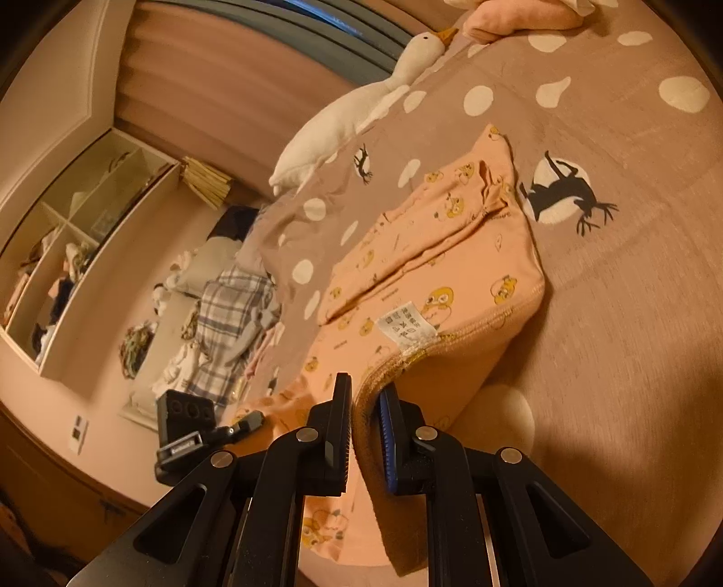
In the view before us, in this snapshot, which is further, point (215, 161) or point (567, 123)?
point (215, 161)

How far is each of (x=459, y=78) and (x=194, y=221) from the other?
183.6 centimetres

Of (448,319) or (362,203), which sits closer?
(448,319)

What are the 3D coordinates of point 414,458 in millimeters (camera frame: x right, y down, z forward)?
(15, 42, 69)

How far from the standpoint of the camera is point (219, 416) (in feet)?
2.921

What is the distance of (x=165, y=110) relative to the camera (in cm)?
111.6

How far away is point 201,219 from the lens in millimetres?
1642

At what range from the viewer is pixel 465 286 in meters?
0.221

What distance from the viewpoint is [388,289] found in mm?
336

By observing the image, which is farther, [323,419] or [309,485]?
[323,419]

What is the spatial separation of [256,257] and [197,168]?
0.955 metres

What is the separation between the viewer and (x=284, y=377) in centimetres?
51.6

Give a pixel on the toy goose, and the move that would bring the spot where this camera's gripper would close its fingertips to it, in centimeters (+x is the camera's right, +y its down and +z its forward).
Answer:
(357,117), offset (-1.2, -60.2, 54.9)

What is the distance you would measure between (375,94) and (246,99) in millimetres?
952

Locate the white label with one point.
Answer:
(406, 325)

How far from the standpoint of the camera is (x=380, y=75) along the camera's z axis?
3.079 ft

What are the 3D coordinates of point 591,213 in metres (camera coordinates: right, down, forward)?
(0.157, -0.065, 0.133)

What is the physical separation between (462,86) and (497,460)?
1.837ft

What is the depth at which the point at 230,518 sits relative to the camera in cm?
4.5
